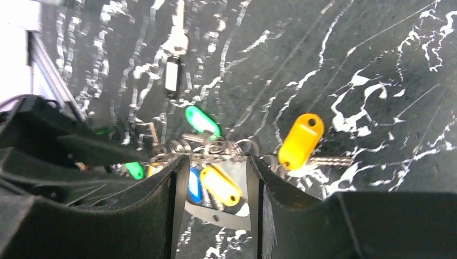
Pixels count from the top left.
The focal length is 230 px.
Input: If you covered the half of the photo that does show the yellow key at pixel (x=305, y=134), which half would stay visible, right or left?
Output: left
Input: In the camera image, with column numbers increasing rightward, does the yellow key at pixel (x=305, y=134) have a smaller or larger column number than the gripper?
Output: larger
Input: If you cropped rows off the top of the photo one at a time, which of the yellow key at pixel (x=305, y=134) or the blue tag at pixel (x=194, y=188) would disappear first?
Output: the yellow key
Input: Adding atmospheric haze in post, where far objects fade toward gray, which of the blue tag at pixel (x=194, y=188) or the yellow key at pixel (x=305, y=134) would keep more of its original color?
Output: the yellow key
